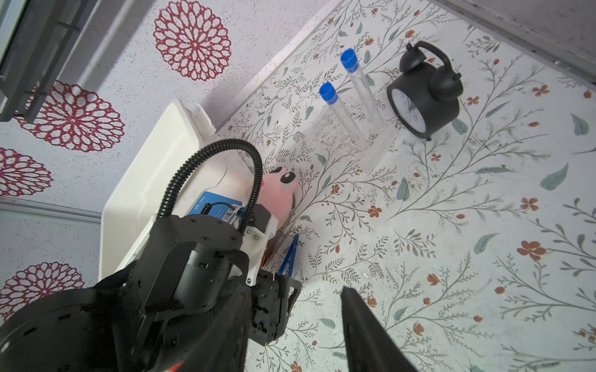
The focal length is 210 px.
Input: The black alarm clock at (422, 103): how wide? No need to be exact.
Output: About 8 cm.
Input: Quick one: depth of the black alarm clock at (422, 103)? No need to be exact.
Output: It's roughly 24 cm from the lens.
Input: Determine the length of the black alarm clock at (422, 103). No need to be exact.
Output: Maybe 11 cm.
